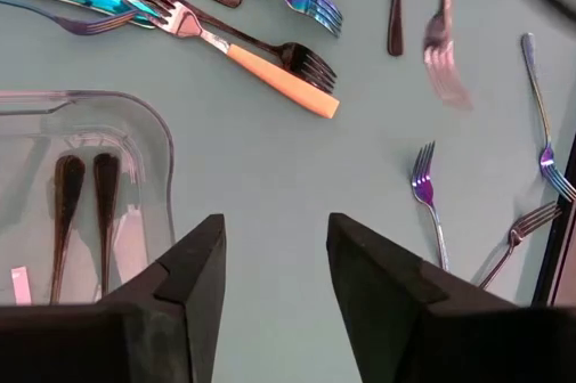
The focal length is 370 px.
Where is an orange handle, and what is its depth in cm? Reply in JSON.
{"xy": [285, 82], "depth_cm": 31.6}
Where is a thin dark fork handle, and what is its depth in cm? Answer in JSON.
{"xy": [395, 42], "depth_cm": 36.8}
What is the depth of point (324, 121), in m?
0.345
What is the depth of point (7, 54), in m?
0.256
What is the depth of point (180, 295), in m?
0.064
